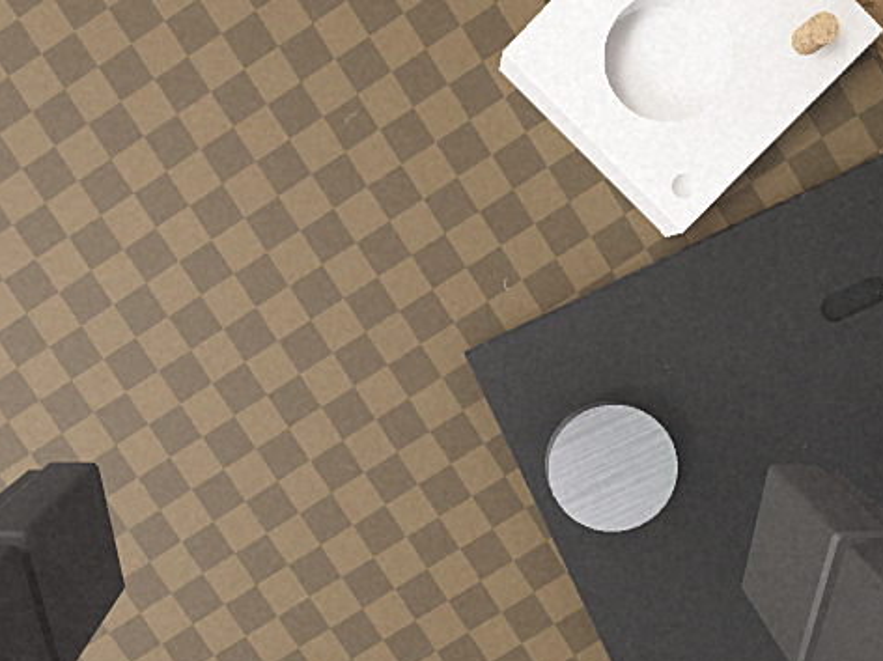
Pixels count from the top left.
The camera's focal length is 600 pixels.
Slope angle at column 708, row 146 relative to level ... 0°
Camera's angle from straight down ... 4°
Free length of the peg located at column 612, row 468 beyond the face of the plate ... 0.006 metres
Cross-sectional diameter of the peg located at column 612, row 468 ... 0.042 metres
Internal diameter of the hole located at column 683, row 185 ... 0.008 metres
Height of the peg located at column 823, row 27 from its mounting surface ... 0.009 metres
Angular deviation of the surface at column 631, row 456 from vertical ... 90°
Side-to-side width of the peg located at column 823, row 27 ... 0.009 metres
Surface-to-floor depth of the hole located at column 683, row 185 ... 0.004 metres
